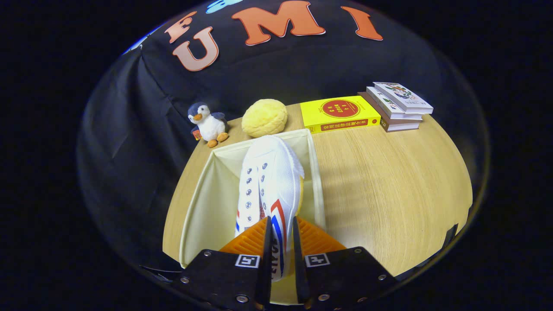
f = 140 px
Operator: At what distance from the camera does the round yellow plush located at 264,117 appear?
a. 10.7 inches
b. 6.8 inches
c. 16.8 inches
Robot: c
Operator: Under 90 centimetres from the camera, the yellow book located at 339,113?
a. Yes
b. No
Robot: a
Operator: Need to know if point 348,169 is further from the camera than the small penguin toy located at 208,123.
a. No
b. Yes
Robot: a
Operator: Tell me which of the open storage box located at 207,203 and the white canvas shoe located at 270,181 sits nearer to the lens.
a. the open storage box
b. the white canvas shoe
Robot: b
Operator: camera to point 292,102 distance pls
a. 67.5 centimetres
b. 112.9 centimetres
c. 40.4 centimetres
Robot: a
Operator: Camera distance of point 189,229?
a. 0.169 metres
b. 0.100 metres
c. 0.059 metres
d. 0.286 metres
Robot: a
